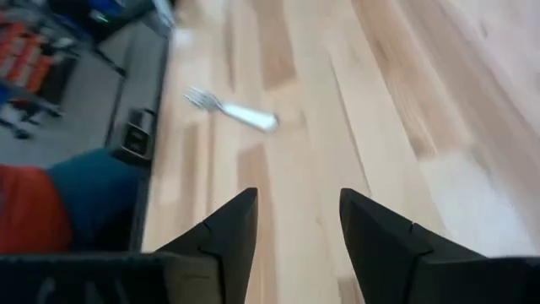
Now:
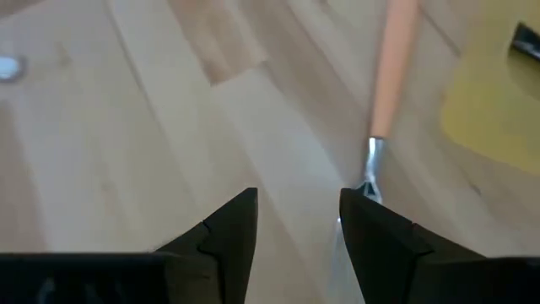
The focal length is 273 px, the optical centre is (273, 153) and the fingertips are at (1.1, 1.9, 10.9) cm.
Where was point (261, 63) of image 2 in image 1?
[469, 149]
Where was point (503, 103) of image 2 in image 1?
out of view
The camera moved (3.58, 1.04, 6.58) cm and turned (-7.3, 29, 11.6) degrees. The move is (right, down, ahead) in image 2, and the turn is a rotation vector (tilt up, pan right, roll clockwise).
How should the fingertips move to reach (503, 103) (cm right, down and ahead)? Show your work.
In image 1: out of view, so can't triangulate
Depth by eye ≈ 16.7 cm
Right of the camera ≈ 14.3 cm
Down from the camera ≈ -3.1 cm
Offset = (right, down, depth) - fingertips = (14.3, -3.1, 16.7) - (1.1, 1.9, 10.9) = (13.2, -5.0, 5.8) cm
Between the fingers? no
